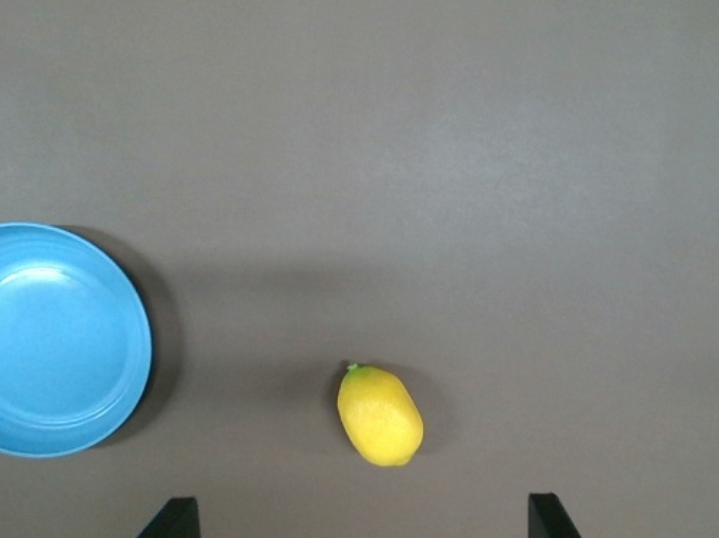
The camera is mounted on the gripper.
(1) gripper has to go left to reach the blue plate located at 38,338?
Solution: Yes.
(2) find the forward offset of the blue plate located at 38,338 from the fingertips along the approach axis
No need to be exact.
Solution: About 32cm.
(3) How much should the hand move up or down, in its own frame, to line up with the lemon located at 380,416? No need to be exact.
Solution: 6cm down.
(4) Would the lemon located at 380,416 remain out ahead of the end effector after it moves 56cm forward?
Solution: No.
